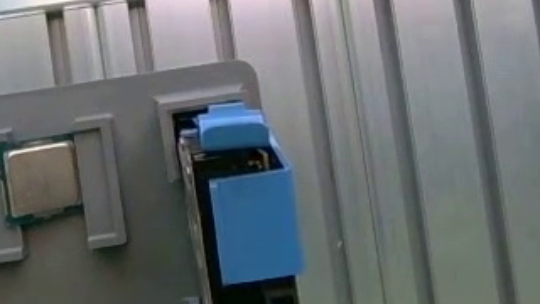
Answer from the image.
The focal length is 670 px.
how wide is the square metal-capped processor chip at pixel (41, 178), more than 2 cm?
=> yep
